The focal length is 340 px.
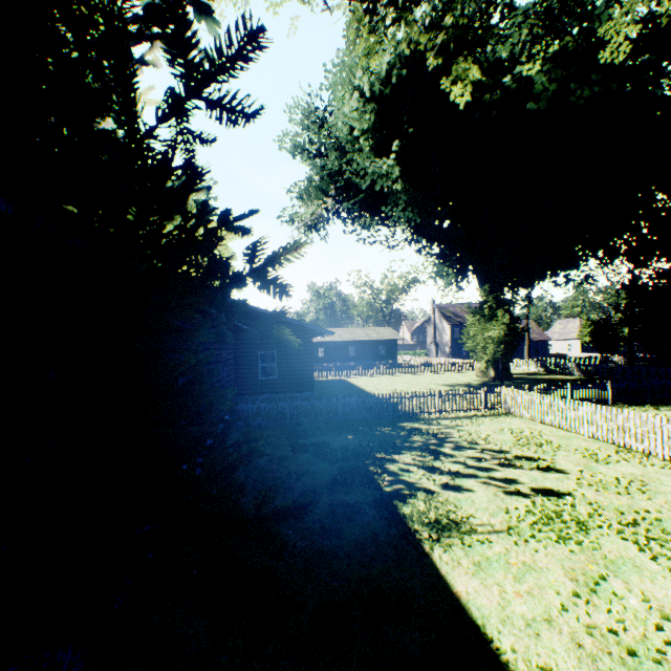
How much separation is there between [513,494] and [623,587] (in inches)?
124

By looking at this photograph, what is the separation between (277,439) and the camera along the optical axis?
535 inches

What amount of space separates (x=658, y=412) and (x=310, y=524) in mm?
18504

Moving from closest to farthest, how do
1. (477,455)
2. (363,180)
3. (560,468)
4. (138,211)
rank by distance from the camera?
(138,211) < (560,468) < (477,455) < (363,180)

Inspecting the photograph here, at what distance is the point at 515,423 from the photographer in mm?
15062

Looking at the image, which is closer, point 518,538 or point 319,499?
point 518,538

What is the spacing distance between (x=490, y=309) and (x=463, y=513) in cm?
1784

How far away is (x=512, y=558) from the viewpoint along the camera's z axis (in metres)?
5.73

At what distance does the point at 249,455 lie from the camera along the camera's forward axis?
116 inches

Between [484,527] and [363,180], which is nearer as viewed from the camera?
[484,527]

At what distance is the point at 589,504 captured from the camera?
7488mm

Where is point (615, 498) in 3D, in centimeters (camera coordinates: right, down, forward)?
(648, 376, 775)

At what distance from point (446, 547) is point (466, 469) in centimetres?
416

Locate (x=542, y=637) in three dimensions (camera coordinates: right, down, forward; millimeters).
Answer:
(2582, 3772, 4184)

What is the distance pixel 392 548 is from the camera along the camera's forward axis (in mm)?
6102

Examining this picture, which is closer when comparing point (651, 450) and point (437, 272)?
point (651, 450)

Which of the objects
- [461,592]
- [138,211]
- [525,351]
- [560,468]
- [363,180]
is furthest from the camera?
[525,351]

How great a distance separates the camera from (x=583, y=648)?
4.02m

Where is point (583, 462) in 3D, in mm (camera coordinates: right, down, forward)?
(7396, 3800, 10008)

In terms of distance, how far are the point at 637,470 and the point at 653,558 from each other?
4916 mm

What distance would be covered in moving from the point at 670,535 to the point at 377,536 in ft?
17.7

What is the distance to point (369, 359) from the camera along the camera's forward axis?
5434 centimetres

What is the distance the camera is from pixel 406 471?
32.1 feet
